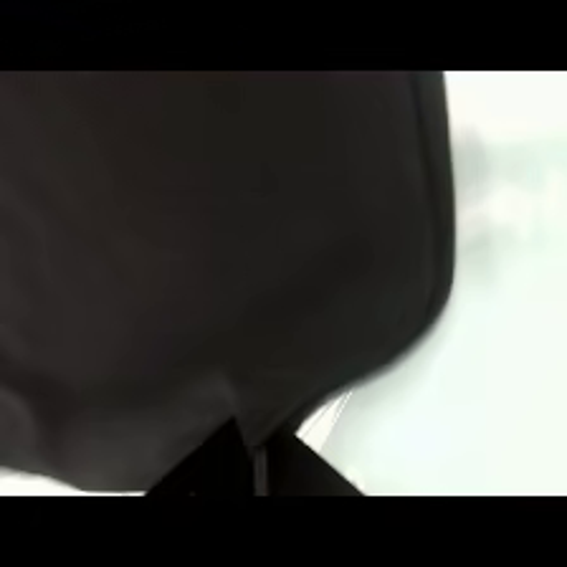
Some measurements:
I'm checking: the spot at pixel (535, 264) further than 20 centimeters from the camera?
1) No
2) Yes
1
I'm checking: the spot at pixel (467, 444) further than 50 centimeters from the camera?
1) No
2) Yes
1
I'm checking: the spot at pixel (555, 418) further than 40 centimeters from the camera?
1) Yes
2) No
2
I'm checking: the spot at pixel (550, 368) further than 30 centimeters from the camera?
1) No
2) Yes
1
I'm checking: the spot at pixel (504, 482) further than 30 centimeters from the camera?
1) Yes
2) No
2
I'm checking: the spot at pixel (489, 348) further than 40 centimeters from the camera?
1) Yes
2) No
2
